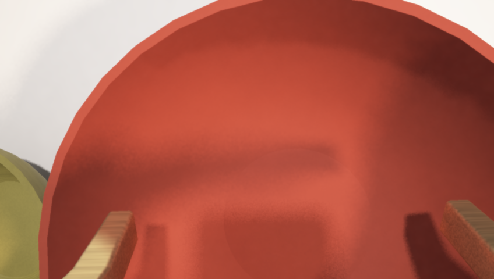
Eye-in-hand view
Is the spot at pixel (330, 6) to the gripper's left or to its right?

right

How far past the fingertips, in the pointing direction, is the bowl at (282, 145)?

49mm

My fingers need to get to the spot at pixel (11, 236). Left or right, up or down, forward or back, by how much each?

122mm left, 46mm down, 54mm forward

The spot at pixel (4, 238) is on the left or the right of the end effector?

left

